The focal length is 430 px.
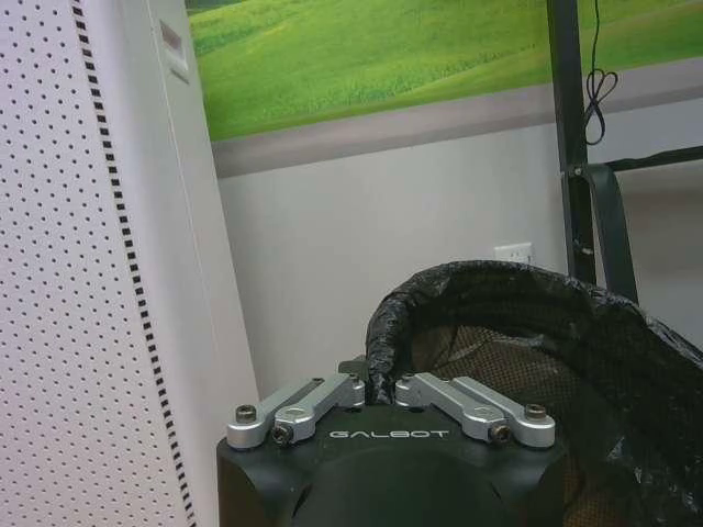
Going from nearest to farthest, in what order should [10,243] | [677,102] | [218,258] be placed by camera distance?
[10,243]
[218,258]
[677,102]

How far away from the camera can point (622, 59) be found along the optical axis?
0.920 m

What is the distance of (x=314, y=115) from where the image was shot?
97.2cm

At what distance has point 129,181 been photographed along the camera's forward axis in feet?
1.601

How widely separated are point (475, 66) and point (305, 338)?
2.409 feet

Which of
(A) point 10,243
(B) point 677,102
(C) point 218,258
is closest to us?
(A) point 10,243

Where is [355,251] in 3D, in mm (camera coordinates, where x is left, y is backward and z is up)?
(-5, -1018, 43)

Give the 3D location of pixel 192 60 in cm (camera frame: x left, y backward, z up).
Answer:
(26.4, -70.4, 34.5)

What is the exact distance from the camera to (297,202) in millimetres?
1006

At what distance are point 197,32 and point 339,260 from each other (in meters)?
0.604

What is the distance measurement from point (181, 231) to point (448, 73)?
0.689m

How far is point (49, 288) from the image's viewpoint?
0.495 metres

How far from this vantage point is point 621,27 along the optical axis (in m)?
0.910

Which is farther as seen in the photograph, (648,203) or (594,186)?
(648,203)

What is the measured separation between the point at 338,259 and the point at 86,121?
0.630 m

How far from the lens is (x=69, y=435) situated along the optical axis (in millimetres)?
522

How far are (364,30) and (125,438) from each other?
893 millimetres

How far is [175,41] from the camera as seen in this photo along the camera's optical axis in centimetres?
64.2

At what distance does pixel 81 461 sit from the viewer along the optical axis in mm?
527

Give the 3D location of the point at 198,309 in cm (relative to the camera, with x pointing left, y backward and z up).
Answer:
(21.2, -58.8, -5.3)

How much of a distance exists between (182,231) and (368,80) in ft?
1.936

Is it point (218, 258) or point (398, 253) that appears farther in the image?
point (398, 253)

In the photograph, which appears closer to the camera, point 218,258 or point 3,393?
point 3,393
